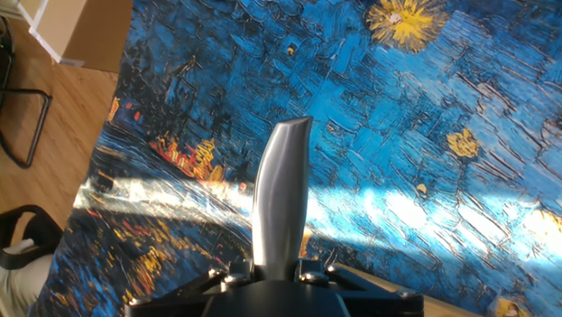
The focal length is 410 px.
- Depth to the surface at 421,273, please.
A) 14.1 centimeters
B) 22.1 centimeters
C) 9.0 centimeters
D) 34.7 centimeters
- D)
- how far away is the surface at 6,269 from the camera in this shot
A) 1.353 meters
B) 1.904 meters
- A)
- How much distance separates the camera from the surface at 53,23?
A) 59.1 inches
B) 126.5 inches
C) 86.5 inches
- A)
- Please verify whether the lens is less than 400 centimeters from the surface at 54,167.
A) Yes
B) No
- A)
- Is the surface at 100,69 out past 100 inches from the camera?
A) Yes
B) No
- B)
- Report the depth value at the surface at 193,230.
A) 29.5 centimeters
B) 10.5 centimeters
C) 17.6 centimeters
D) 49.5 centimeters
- D)
